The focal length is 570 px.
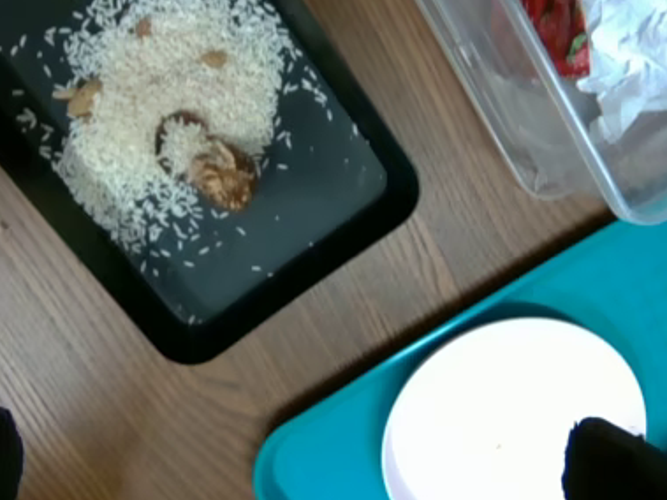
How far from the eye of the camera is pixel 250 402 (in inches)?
15.43

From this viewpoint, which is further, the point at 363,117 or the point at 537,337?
the point at 537,337

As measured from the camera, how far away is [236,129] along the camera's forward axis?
0.343m

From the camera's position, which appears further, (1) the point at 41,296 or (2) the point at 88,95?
(1) the point at 41,296

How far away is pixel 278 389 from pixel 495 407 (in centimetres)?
15.5

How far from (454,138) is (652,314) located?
0.637 feet

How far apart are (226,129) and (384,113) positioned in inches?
3.89

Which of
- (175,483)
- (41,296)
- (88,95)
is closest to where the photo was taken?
(88,95)

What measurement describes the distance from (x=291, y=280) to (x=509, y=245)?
14.9cm

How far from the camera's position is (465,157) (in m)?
0.373

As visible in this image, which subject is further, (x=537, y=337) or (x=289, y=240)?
(x=537, y=337)

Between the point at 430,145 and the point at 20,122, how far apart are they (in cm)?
25.1

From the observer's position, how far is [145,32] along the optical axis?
323 mm

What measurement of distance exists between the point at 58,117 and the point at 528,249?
31.2 cm

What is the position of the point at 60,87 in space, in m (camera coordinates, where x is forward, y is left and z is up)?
(0.324, 0.161, 0.096)

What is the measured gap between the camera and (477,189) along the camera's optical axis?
1.245ft

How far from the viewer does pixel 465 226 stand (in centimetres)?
38.4

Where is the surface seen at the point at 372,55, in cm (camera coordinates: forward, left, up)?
(34.9, -2.3, 11.9)

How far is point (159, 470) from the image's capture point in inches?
15.53

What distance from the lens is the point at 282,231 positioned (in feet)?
1.202

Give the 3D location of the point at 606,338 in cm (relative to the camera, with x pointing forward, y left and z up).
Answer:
(41.7, -19.2, -6.3)

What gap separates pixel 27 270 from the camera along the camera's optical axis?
34.8 centimetres

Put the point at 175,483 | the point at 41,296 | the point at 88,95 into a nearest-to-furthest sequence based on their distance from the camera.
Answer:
the point at 88,95 → the point at 41,296 → the point at 175,483
